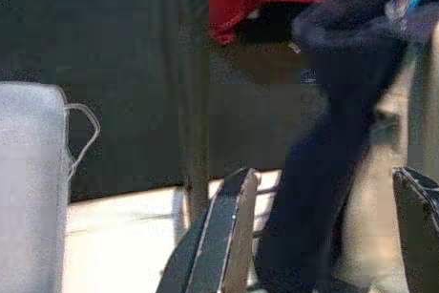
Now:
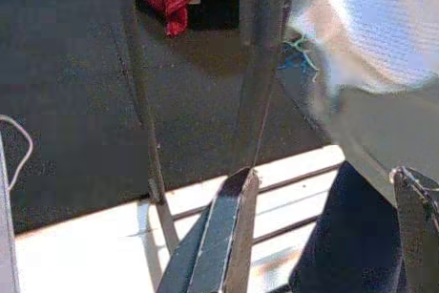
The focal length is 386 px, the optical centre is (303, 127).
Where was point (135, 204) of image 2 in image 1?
[172, 190]
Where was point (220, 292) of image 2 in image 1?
on the gripper
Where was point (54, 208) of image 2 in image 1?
[105, 186]
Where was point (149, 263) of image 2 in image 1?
[171, 243]
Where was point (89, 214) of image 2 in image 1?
[131, 194]
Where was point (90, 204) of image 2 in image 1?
[133, 186]
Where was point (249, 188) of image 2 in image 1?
on the gripper
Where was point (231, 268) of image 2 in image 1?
on the gripper
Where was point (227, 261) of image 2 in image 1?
on the gripper
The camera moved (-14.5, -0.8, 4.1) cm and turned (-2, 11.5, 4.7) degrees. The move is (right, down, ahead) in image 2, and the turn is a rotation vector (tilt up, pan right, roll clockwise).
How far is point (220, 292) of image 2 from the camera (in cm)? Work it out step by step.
In image 1: it moves with the camera, so can't triangulate
Estimated depth ≈ 6.7 cm
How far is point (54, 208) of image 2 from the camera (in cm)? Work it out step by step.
In image 1: (105, 186)
Lens distortion: small
With the camera's turn undone = (105, 186) rotated by (2, -11.5, -4.7) degrees = (2, 201)
Shift in x = 2 − 54 = -52 px
Pixels from centre = 2 − 303 = -301 px
Depth = (focal length × move right − pixels from centre × move ahead) ÷ shift = (386 × (-14.5) − (-301) × 4.1) ÷ (-52) = (-5597 − (-1234.1)) ÷ (-52) = -4362.9 ÷ (-52) = 83.9 cm
